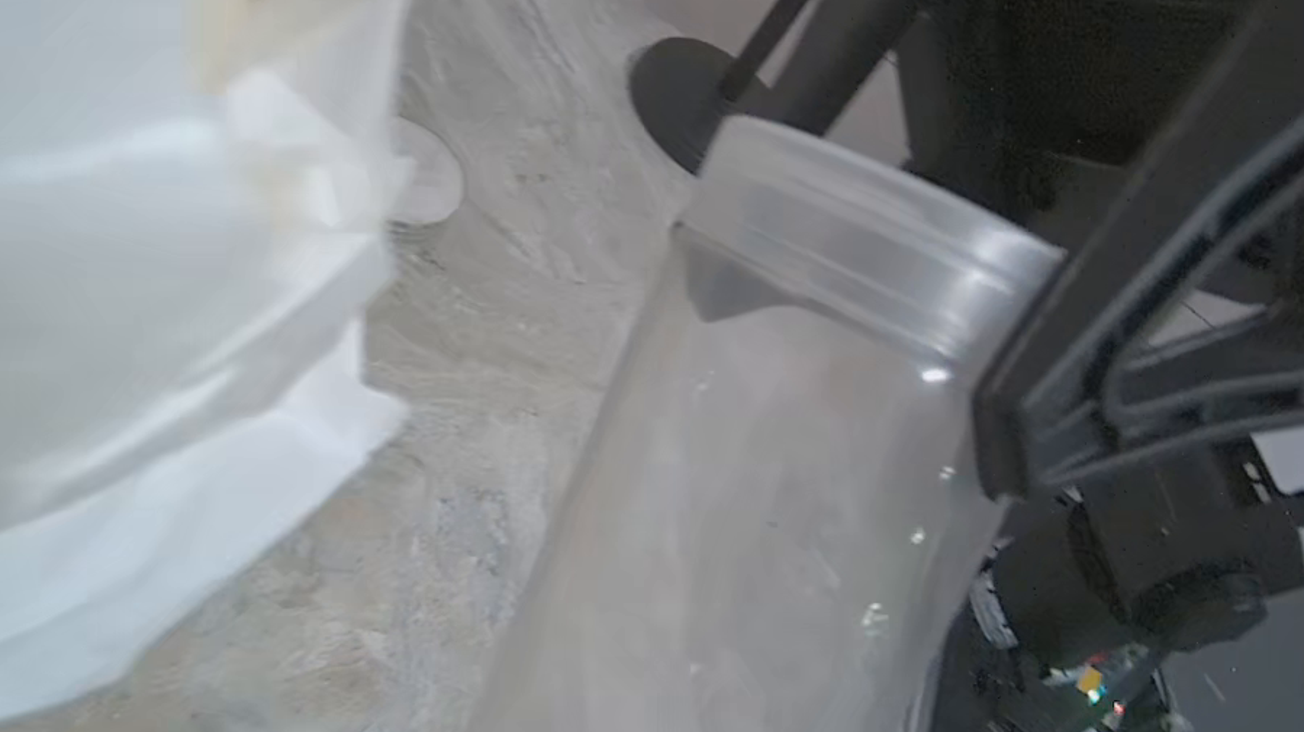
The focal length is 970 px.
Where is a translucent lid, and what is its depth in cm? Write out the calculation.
Position in the image: (862, 239)
Edges: (703, 168), (1017, 311)
Apparent size = √((1017 - 703)² + (311 - 168)²) = 345 px
True size ≈ 4.5 cm
Depth = focal length · true size / apparent size = 970 · 4.5 / 345 = 12.7 cm
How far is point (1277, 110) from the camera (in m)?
0.113
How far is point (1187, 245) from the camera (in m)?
0.118
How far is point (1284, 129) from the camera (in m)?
0.112
